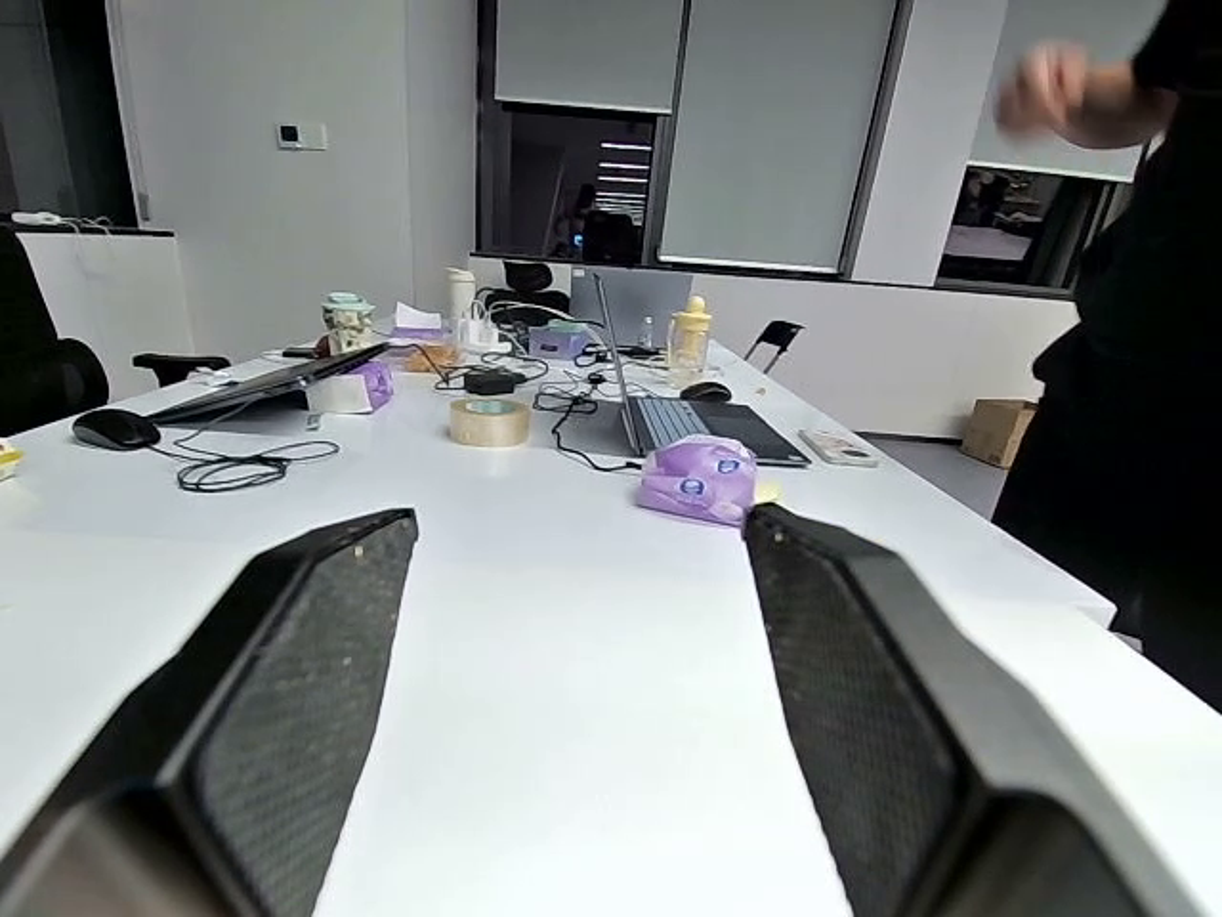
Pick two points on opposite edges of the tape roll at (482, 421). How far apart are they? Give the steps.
Real span ~ 10.2 cm
Edges: (451, 423), (527, 423)
Span in pixels = 527 - 451 = 76 px
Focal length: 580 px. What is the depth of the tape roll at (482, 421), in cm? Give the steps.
Depth = focal length * real span / span in pixels = 580 * 10.2 / 76 = 77.8 cm
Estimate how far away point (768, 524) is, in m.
0.093
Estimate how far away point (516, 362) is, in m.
1.294
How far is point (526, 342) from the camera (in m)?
1.443
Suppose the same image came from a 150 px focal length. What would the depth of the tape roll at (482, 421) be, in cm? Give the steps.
Depth = focal length * real span / span in pixels = 150 * 10.2 / 76 = 20.1 cm
